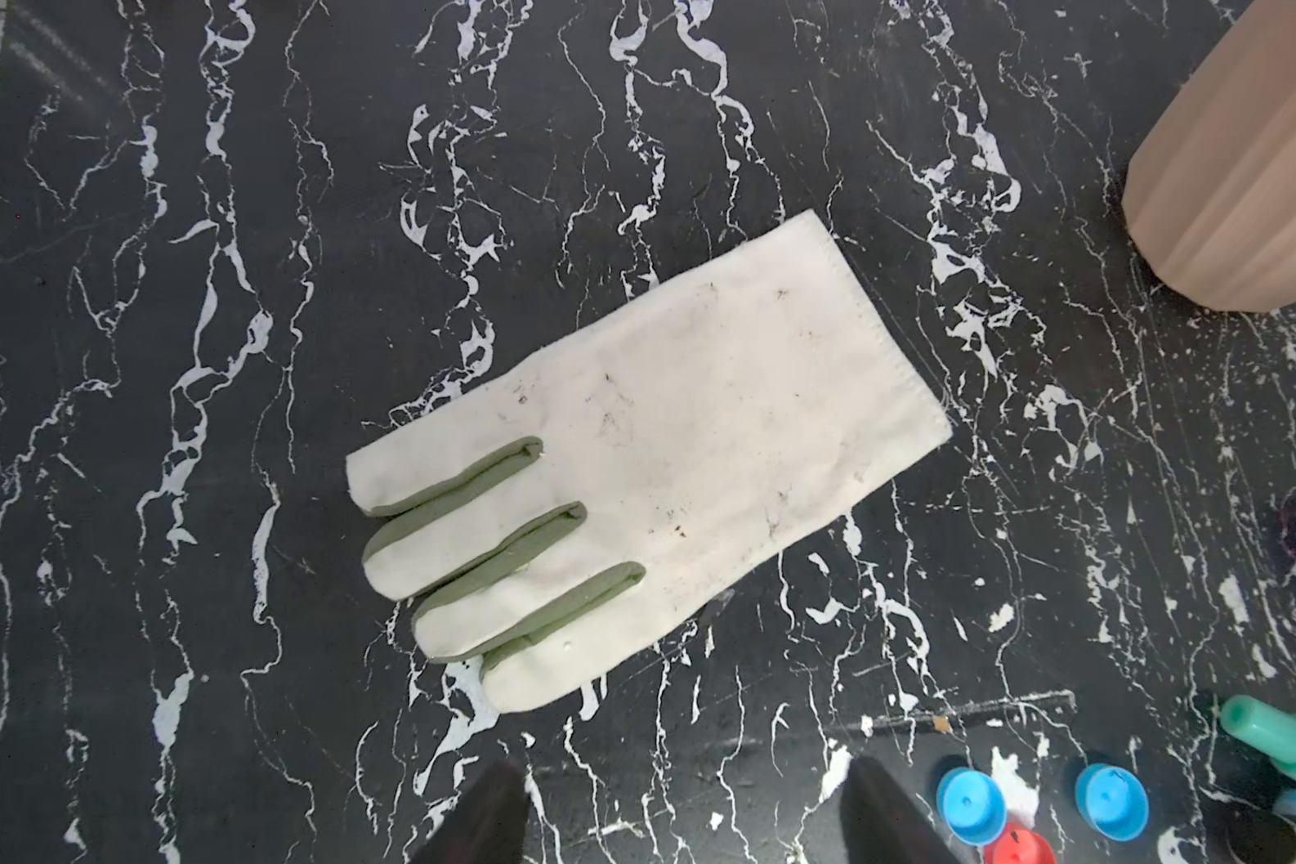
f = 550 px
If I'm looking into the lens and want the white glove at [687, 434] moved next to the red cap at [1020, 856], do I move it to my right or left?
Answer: Left
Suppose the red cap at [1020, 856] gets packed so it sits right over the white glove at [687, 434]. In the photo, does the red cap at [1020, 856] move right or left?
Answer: Left
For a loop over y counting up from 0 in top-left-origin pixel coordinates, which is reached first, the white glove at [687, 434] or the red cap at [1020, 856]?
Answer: The white glove
